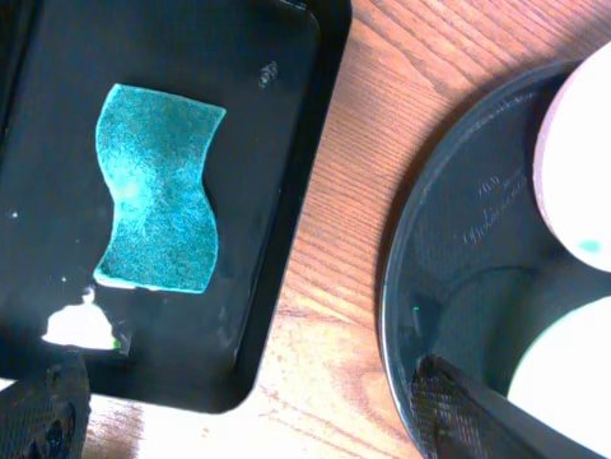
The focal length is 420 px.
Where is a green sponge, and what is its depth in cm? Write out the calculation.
Location: (155, 128)
Edges: (152, 288), (161, 93)
Apparent size = sqrt((161 - 152)^2 + (288 - 93)^2) = 195 px
Physical size ≈ 11.3 cm
Distance from the camera = focal length * physical size / apparent size = 420 * 11.3 / 195 = 24.3 cm
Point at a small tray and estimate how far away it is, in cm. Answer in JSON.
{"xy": [484, 278], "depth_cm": 31.7}
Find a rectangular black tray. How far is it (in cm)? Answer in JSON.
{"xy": [243, 55], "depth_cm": 27.0}
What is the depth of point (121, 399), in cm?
23.3
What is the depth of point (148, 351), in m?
0.271
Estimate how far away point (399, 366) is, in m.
0.304
